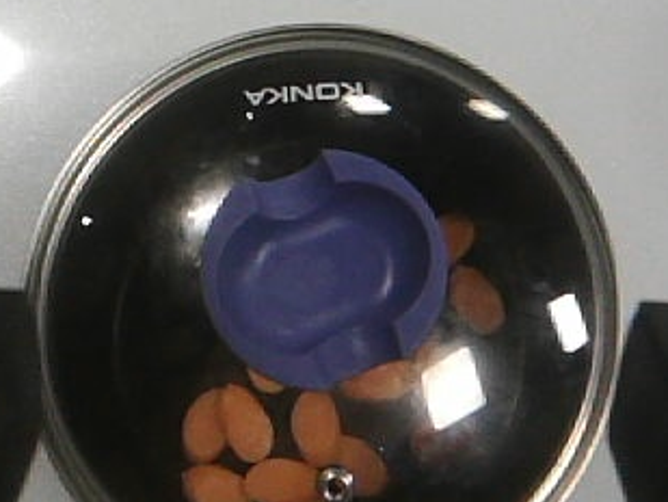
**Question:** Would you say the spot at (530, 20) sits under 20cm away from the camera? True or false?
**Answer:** false

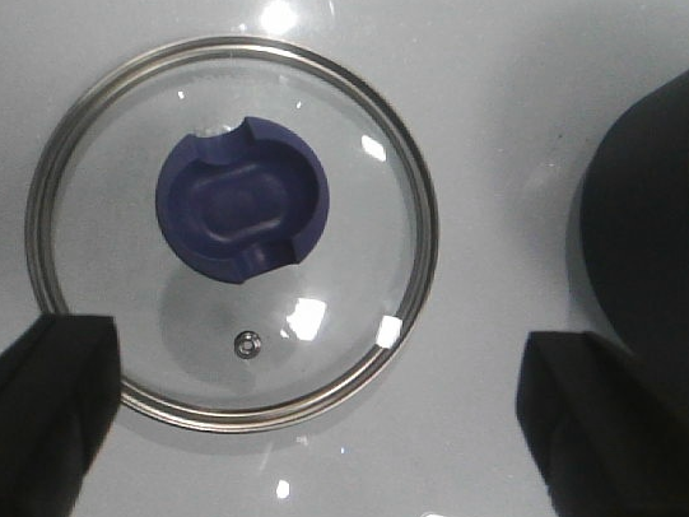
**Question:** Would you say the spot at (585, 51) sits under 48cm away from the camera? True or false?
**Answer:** true

